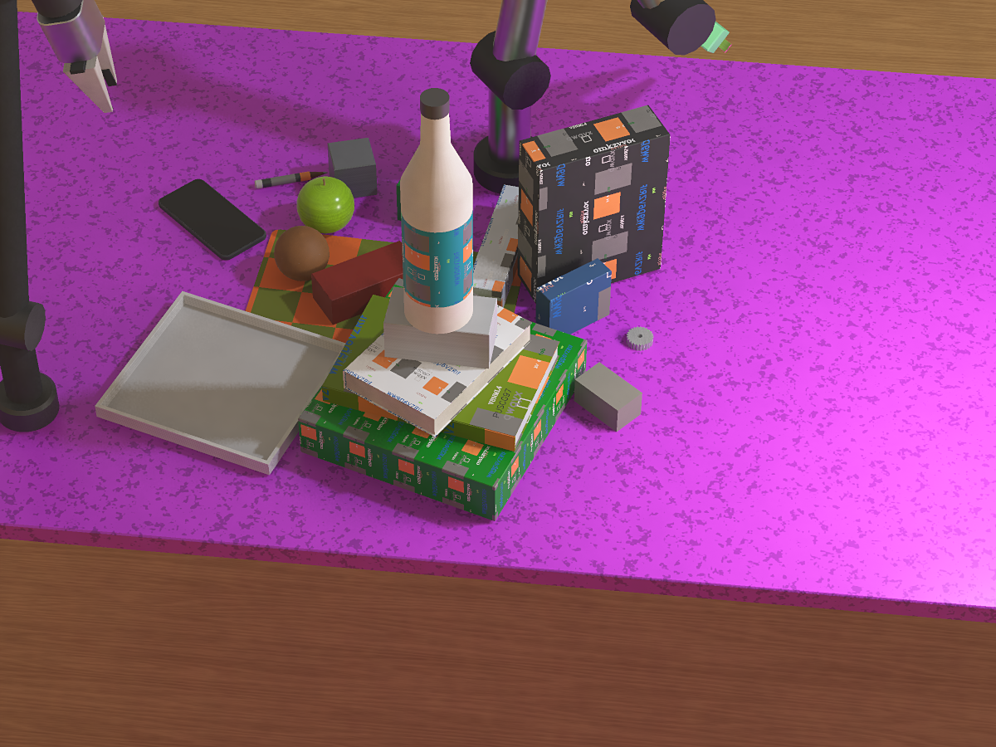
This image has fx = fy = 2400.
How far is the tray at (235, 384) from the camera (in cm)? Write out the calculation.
True span ≈ 21.6 cm
Opposite edges: (136, 351), (304, 408)
Span in the image = sqrt((304 - 136)^2 + (408 - 351)^2) = 177 px
Distance from the camera = focal length * true span / span in the image = 2400 * 21.6 / 177 = 292.9 cm
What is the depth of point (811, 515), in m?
2.662
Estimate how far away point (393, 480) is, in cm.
268.1
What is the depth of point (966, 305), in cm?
289.5
